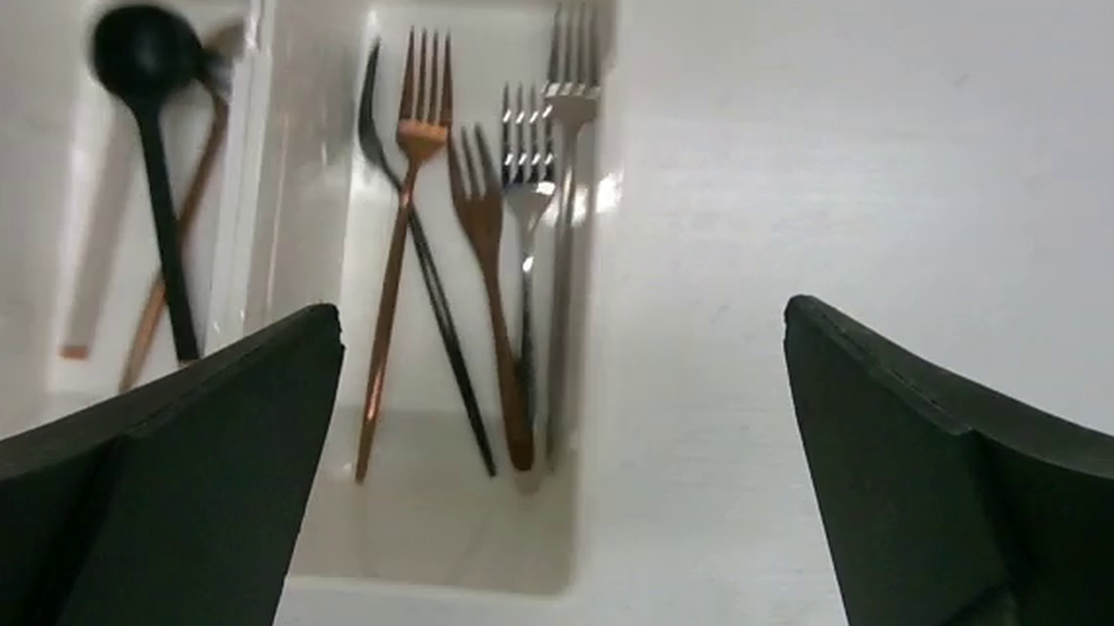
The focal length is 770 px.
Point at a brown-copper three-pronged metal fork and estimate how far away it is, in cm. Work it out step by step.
Position in the image: (475, 183)
Edges: (464, 133), (531, 467)
Span in pixels = sqrt((531 - 464)^2 + (467 - 133)^2) = 341 px
Actual span: about 16.5 cm
Depth = focal length * actual span / span in pixels = 770 * 16.5 / 341 = 37.3 cm
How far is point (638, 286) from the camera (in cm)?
37.7
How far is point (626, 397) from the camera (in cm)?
37.3
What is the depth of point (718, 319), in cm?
37.5
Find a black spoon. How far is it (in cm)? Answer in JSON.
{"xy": [146, 51], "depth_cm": 34.9}
